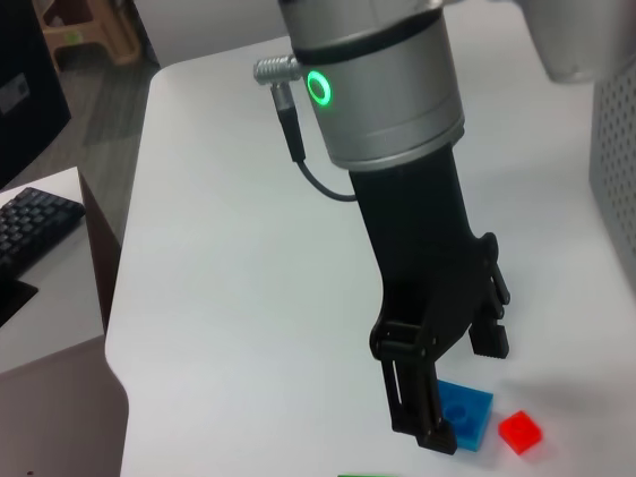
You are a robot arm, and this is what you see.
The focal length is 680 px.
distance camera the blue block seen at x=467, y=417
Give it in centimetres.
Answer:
36.3
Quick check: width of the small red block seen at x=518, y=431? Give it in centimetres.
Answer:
1.8
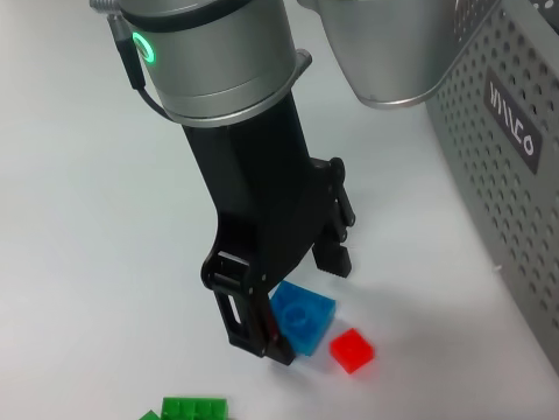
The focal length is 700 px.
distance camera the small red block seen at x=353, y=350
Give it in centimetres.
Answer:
35.2
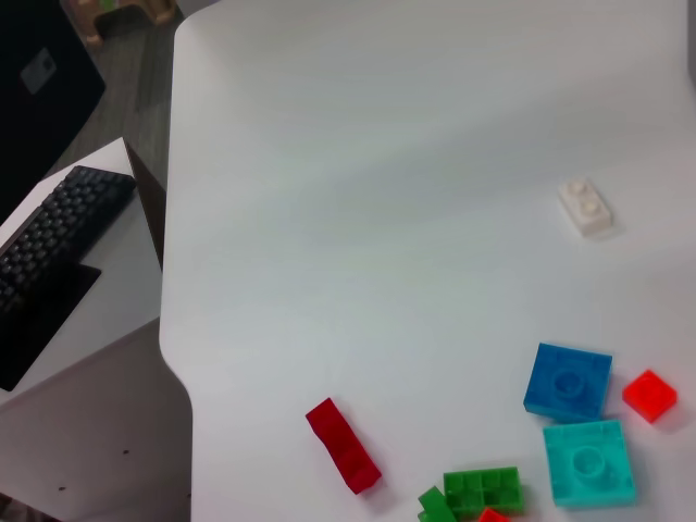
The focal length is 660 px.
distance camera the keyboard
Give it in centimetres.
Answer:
83.5
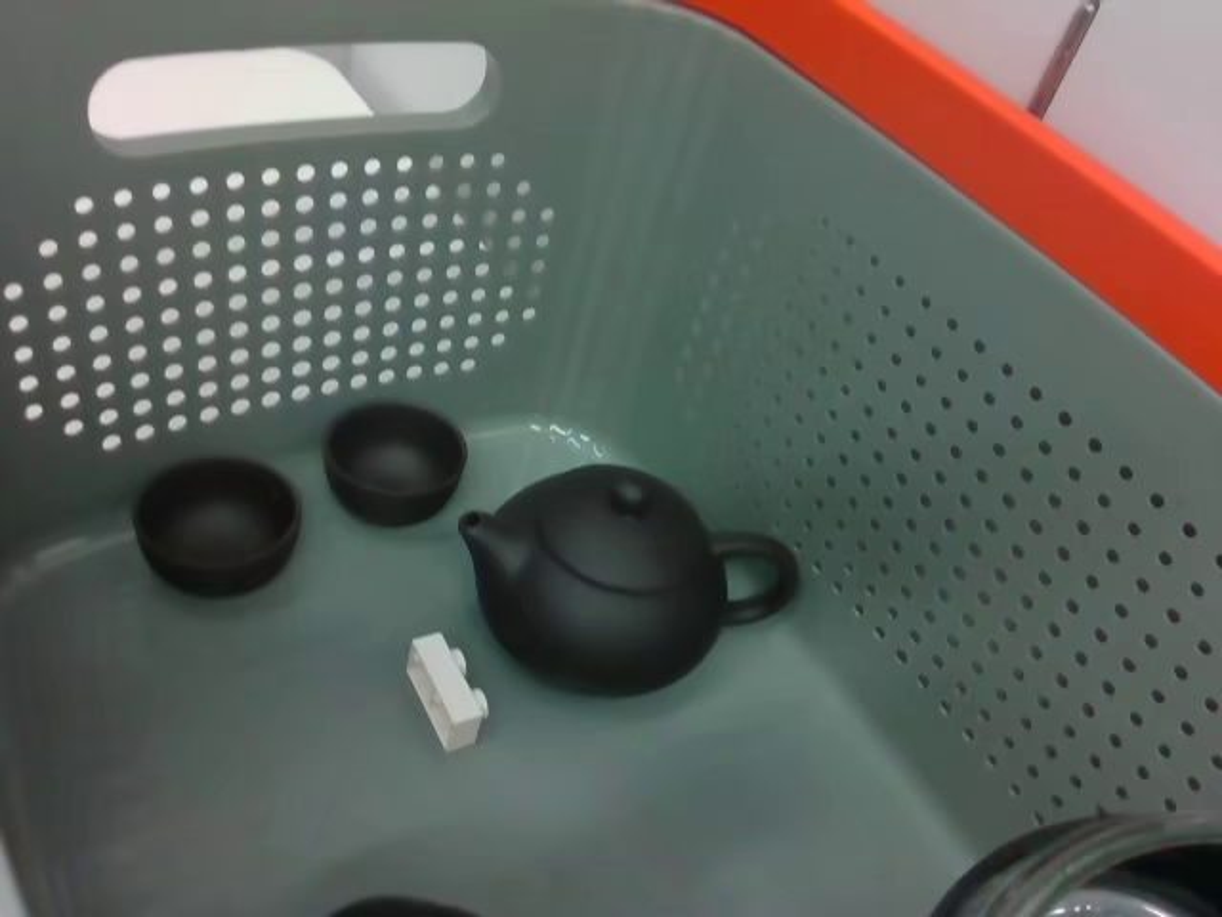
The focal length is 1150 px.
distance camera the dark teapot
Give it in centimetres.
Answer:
35.8
